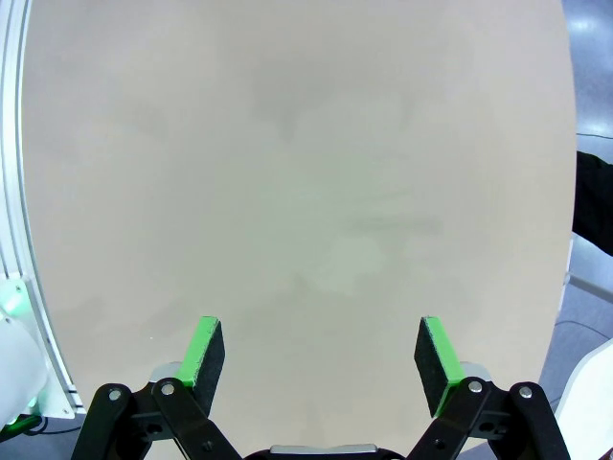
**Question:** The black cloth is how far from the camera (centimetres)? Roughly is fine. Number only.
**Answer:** 68

